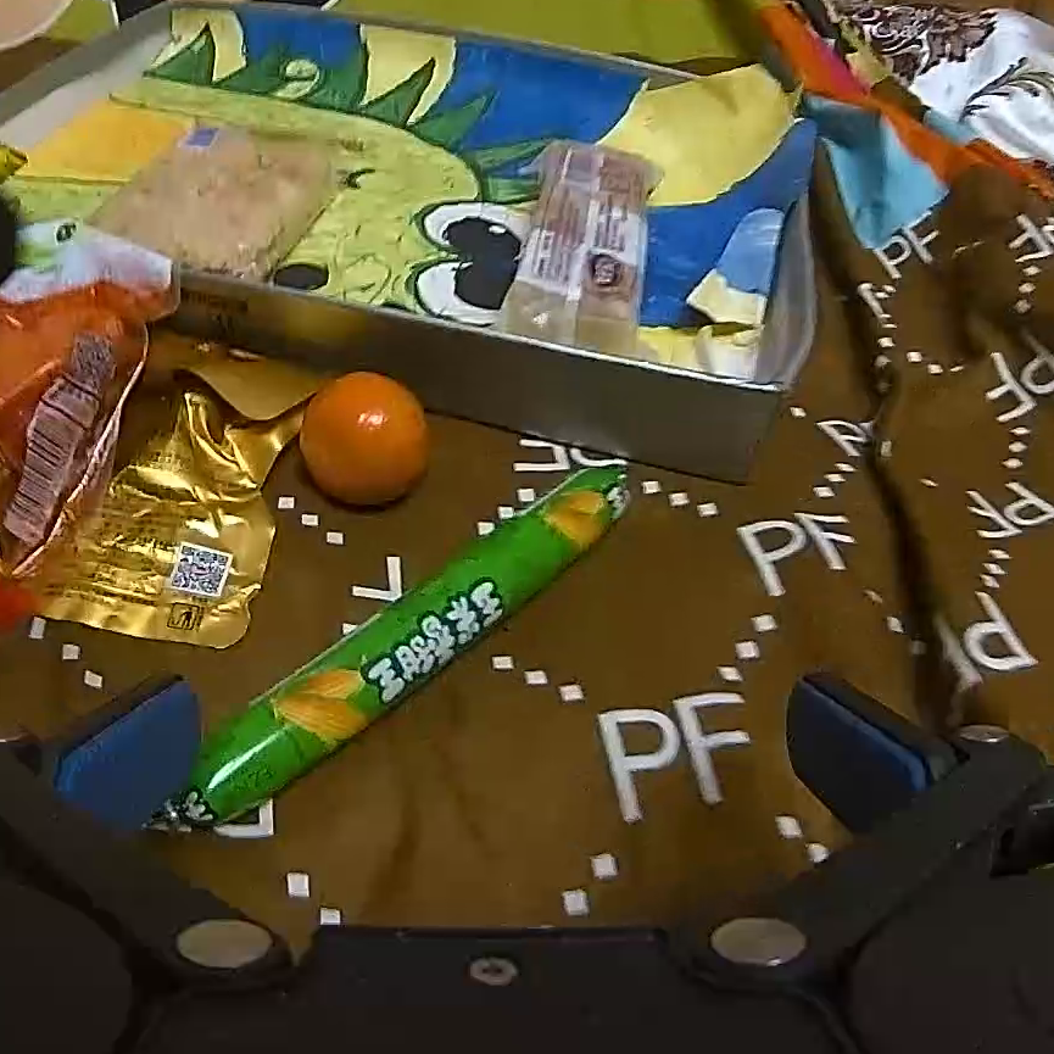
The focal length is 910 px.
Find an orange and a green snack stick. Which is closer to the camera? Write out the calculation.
Orange: pixel (363, 431), depth ≈ 22.9 cm
Green snack stick: pixel (302, 718), depth ≈ 17.3 cm
Depths: 17.3 < 22.9
Closer to the camera: green snack stick
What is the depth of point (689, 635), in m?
0.21
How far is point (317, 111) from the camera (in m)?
0.43
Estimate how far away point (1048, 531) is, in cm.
22.8
